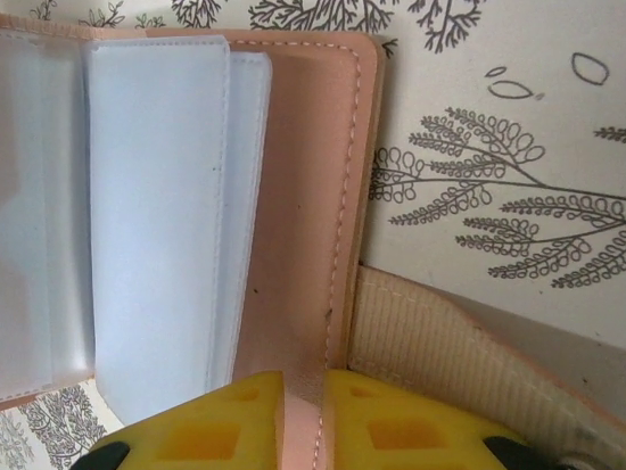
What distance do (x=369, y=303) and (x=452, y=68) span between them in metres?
0.045

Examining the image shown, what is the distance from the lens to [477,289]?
7.6 centimetres

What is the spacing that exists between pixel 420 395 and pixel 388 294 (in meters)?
0.019

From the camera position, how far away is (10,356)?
0.381 ft

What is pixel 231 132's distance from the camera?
7.8cm

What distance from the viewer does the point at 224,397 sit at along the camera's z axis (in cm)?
7.7

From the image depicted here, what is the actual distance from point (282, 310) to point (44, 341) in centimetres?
7.4

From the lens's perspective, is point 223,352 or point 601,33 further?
point 223,352

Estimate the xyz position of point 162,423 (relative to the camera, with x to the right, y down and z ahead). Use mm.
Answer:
(-23, 29, 69)

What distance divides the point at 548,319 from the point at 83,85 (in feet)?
0.370

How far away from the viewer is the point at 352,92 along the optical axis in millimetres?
76

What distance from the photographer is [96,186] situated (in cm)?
11.0

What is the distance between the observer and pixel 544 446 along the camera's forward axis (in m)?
0.071

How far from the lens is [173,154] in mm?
88

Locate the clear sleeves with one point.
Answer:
[159, 212]

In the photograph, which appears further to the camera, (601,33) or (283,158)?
(283,158)

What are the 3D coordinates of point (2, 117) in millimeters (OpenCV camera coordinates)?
(-71, -27, 98)
